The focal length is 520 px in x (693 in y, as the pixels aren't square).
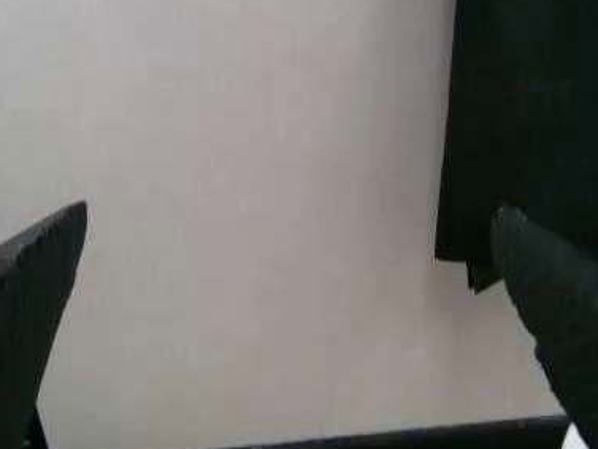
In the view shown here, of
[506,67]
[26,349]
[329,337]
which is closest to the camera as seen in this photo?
[26,349]

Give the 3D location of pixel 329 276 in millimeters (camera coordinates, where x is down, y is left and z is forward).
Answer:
(41, -31, 537)

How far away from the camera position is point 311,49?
46.6 centimetres

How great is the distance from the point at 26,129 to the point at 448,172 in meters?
0.391

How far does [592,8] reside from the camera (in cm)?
42.0

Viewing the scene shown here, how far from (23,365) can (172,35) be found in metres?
0.398

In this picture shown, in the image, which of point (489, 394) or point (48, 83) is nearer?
point (48, 83)

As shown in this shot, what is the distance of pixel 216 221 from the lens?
0.512 metres

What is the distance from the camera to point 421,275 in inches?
21.34

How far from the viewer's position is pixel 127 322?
54.2cm

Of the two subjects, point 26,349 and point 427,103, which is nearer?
point 26,349

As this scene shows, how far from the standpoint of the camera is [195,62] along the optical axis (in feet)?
1.522

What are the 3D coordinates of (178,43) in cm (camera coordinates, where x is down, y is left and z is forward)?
(-12.3, 10.9, 45.8)

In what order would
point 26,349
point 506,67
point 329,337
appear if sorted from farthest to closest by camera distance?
1. point 329,337
2. point 506,67
3. point 26,349

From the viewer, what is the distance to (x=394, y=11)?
46.0 cm

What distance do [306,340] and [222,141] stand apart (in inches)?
7.35

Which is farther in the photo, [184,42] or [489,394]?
[489,394]

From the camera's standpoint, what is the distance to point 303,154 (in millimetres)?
496

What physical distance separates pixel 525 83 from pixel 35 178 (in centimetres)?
44.8

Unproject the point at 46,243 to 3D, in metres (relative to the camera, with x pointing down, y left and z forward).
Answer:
(0.003, 0.052, 0.101)

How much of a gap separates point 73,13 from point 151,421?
344 mm

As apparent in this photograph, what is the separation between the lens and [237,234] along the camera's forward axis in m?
0.517

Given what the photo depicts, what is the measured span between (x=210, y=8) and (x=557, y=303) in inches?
15.77
